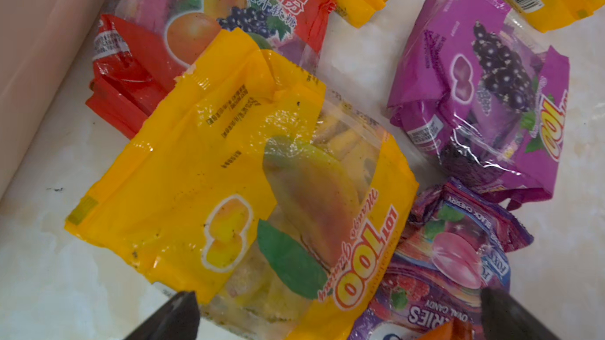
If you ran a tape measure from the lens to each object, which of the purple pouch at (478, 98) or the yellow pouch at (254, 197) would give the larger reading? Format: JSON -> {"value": "the purple pouch"}
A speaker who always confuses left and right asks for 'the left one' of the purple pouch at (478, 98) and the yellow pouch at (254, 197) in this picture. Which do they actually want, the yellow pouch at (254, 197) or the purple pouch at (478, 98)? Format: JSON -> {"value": "the purple pouch"}
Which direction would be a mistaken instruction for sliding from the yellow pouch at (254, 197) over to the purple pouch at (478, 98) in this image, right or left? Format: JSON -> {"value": "left"}
